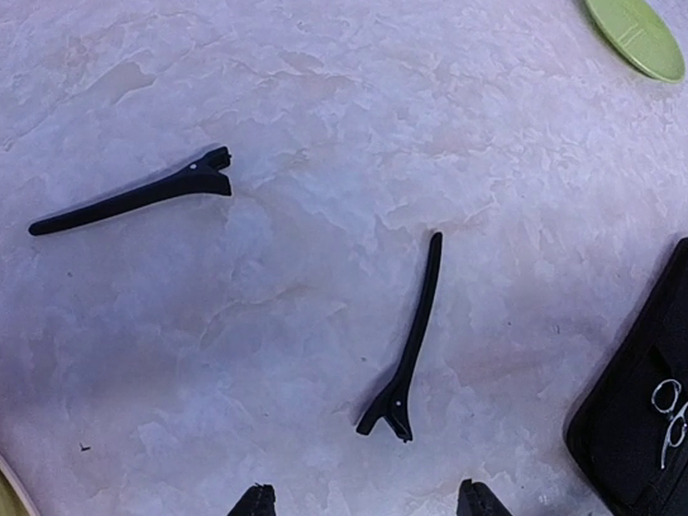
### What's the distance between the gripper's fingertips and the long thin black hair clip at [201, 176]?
174 millimetres

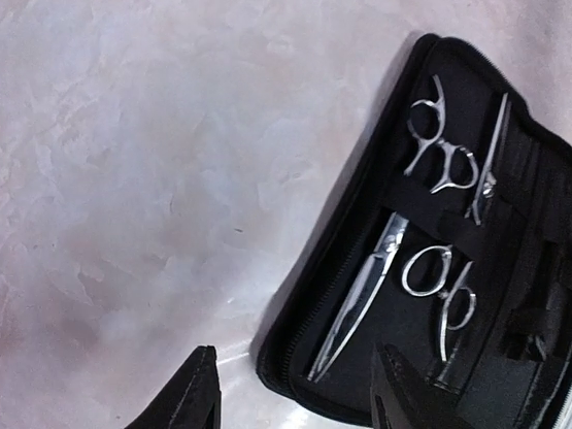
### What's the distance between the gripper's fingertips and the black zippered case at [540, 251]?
193 millimetres

